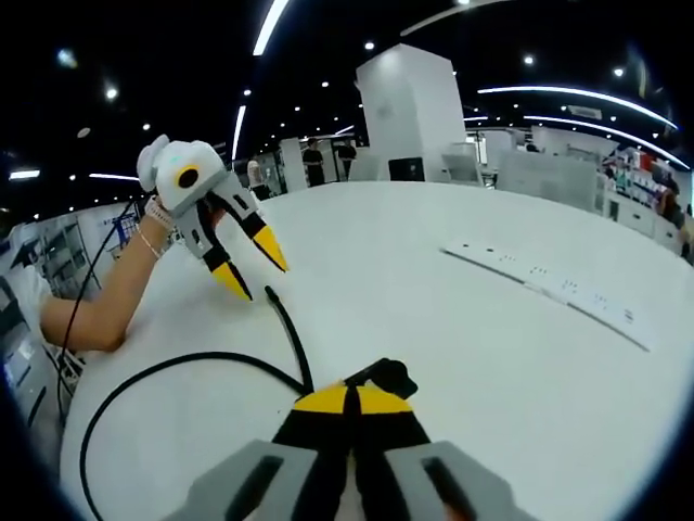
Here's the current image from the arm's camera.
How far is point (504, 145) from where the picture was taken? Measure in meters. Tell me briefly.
The estimated depth of point (504, 145) from the camera is 1.530 meters.
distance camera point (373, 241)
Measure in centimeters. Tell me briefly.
Along the camera's viewing axis, point (373, 241) is 35.3 centimeters out.
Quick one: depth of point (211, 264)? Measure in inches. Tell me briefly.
Looking through the camera, point (211, 264) is about 8.2 inches away.
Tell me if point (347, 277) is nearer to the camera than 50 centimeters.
Yes
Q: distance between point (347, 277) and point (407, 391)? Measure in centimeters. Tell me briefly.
distance from point (347, 277) to point (407, 391) is roughly 15.9 centimeters
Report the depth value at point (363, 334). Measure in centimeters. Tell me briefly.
Point (363, 334) is at a depth of 17.2 centimeters.
